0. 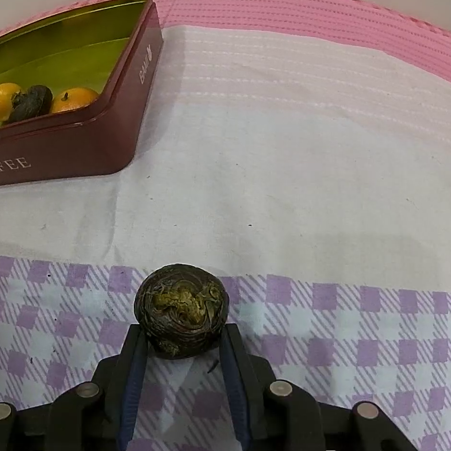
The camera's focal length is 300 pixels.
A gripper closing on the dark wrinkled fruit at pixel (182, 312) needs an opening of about 0.036 m.
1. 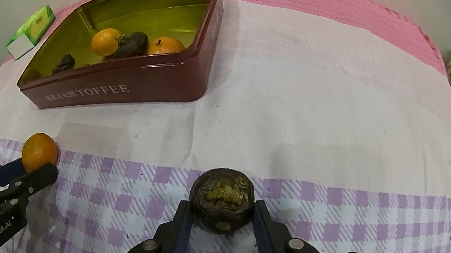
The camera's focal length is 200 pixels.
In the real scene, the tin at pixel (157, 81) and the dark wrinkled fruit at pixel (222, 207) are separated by 0.101 m, point to point.
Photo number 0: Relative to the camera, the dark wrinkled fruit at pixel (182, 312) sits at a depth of 0.110 m.
